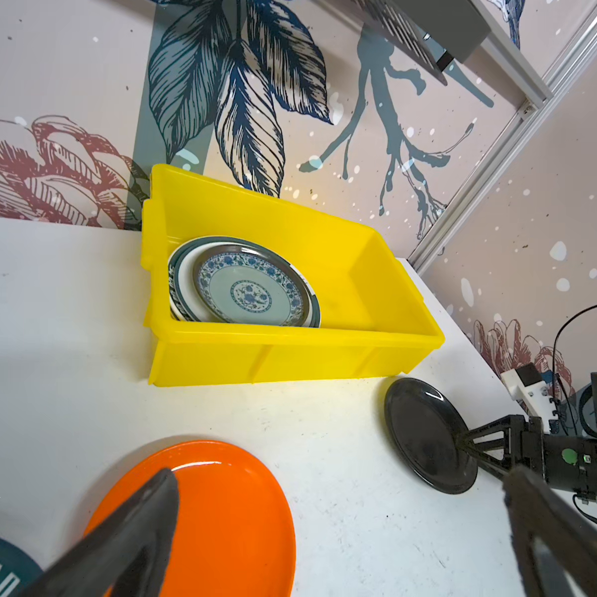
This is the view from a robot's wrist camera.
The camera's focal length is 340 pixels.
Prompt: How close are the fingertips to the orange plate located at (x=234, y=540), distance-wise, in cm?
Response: 23.6

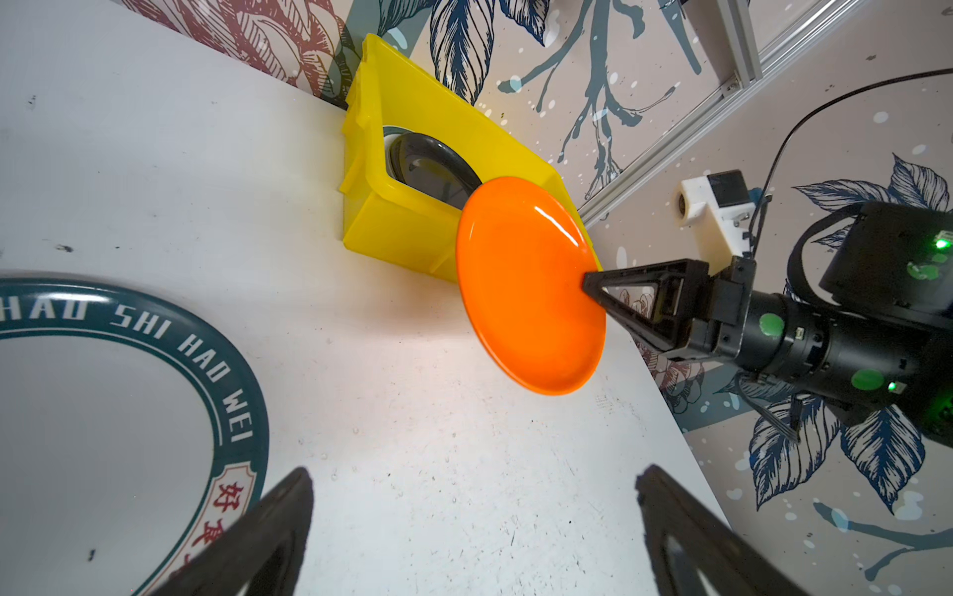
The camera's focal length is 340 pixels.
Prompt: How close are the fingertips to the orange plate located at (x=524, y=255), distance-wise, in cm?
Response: 17.6

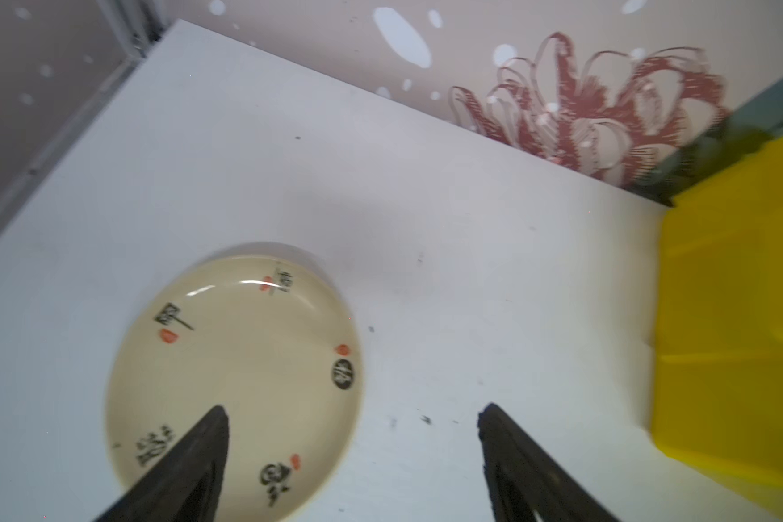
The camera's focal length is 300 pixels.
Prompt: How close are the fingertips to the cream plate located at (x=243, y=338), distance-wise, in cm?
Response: 13.6

